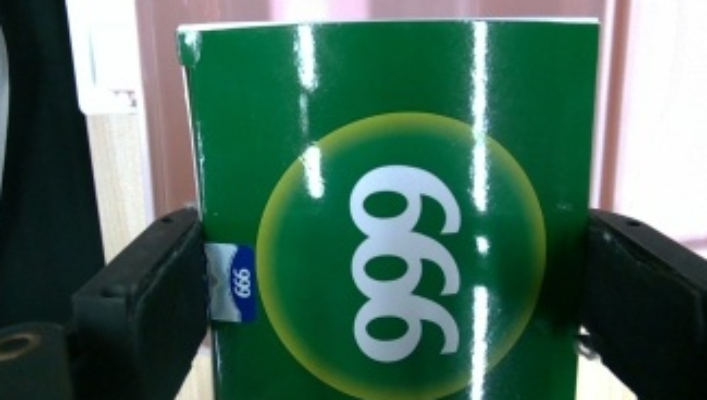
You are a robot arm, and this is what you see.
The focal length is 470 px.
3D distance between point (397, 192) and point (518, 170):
0.02 m.
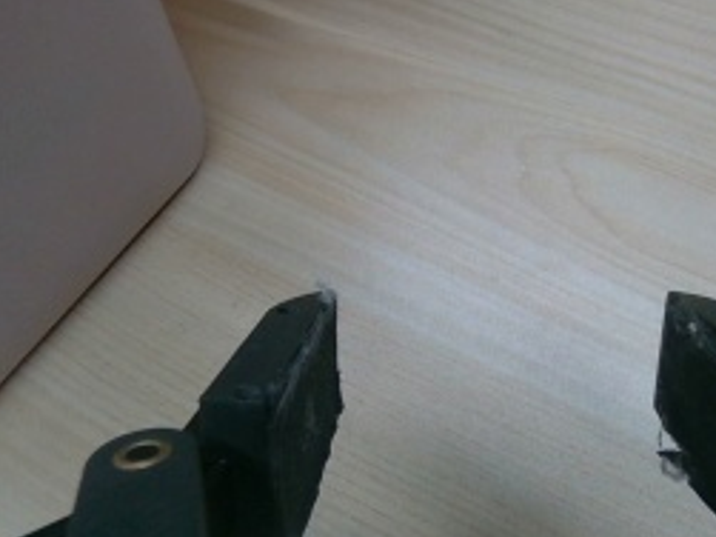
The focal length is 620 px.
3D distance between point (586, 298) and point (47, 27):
0.13 m.
